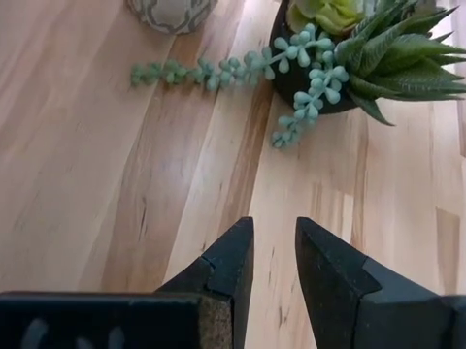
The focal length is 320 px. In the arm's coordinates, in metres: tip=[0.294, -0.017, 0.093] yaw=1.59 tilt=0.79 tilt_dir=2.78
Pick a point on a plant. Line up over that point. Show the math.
Plant: pixel (363, 48)
Spot straight below the gripper: (207, 262)
Error right in the image ≈ 0.066 m
Error up in the image ≈ 0.117 m
Image right, in the arm's axes = (cos(yaw), sin(yaw)) = (cos(1.59), sin(1.59)) = (-0.019, 1.000)
Image up, in the arm's axes = (-sin(yaw), cos(yaw)) = (-1.000, -0.019)
Move = error right · image right + error up · image up = 0.066 · (-0.019, 1.000) + 0.117 · (-1.000, -0.019) = (-0.118, 0.064) m
Goal = tip + move = (0.294, -0.017) + (-0.118, 0.064) = (0.176, 0.047) m
Length of the move = √((-0.118)² + 0.064²) = 0.134 m
Lined up already (within 0.02 m)? 0.134 ≥ 0.02, so no
